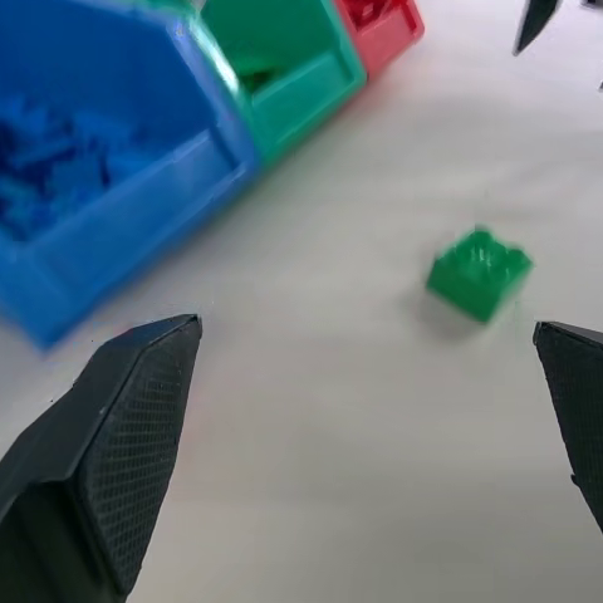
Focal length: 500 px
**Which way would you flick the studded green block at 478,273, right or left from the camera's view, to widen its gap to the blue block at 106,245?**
right

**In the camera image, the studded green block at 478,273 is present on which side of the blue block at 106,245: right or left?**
right

